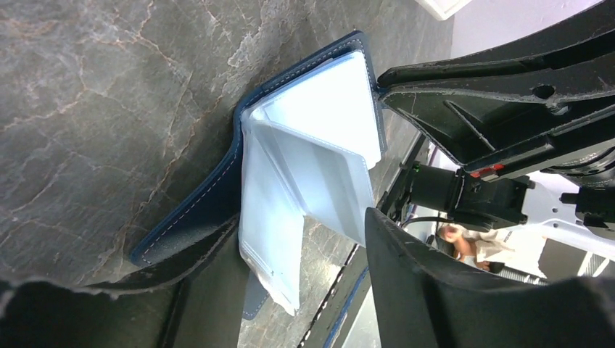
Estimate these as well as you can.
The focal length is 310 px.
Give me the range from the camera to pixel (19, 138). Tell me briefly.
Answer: That's 85 millimeters.
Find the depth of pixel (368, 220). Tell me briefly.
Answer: Approximately 127 millimeters.
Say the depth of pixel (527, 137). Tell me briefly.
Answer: That's 179 millimeters.
